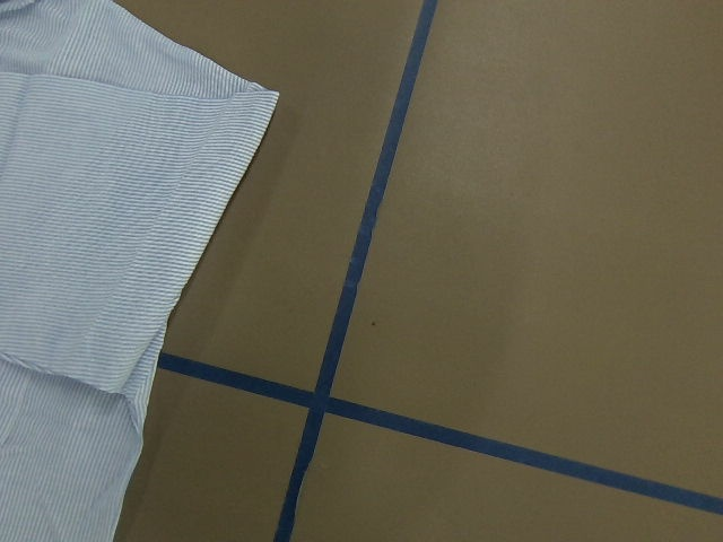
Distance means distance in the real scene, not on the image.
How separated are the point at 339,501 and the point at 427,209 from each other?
0.196 metres

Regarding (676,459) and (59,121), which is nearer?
(676,459)

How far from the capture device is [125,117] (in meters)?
0.362

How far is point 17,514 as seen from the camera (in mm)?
315

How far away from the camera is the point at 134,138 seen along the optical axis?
36.0 cm

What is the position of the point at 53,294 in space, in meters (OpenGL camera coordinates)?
(-0.201, -0.016, -0.340)

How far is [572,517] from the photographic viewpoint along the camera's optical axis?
0.324 meters

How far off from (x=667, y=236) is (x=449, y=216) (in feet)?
0.491

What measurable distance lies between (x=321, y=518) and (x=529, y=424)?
14.3cm

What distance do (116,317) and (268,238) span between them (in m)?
0.106

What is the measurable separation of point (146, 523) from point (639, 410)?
1.041ft

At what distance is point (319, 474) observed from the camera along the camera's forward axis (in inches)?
12.78

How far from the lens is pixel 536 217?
356mm

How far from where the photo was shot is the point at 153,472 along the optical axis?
0.323m

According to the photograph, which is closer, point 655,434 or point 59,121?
point 655,434

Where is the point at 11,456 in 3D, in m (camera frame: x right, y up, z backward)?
(-0.217, -0.116, -0.321)

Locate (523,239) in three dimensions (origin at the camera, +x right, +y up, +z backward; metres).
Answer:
(0.109, 0.020, -0.353)

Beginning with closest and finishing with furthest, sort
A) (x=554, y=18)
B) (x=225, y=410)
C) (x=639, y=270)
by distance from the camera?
(x=225, y=410) → (x=639, y=270) → (x=554, y=18)

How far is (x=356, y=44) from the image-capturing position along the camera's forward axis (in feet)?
1.232

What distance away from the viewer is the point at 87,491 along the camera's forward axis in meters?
0.318

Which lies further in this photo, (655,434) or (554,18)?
(554,18)

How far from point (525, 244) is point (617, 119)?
115 millimetres

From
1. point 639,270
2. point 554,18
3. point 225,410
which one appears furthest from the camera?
point 554,18
